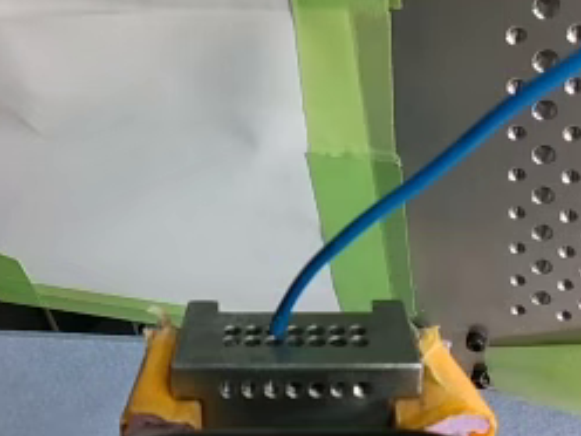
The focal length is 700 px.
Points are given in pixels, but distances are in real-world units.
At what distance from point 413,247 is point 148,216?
0.510 feet

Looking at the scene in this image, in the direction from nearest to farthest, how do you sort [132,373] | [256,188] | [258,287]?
[256,188], [258,287], [132,373]

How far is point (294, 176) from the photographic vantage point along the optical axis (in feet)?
1.105

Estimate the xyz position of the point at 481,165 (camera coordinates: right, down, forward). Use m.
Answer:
(0.079, -0.022, 0.294)

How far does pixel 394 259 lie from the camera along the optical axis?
1.141 feet

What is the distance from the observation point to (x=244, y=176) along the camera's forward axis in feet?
1.149

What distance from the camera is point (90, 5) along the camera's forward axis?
1.070ft

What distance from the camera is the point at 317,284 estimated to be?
383 millimetres

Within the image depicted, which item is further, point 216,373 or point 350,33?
point 350,33

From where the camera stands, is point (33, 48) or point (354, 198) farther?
point (33, 48)

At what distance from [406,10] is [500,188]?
8.6cm

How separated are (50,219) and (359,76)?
248 millimetres

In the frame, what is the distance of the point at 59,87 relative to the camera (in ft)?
1.223

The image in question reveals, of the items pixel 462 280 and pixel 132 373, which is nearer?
pixel 462 280

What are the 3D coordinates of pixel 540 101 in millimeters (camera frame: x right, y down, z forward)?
(93, -43, 269)

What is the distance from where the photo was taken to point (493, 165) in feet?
0.958

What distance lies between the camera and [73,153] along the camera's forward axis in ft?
1.314

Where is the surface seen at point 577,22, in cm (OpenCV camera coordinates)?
(9.7, -6.6, 24.4)

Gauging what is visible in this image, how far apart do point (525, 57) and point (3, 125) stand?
0.301 m

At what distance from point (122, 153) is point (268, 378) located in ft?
0.920

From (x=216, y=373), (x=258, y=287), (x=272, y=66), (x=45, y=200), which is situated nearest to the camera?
(x=216, y=373)

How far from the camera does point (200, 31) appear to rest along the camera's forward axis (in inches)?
12.06

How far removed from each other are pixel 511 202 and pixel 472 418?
201 millimetres
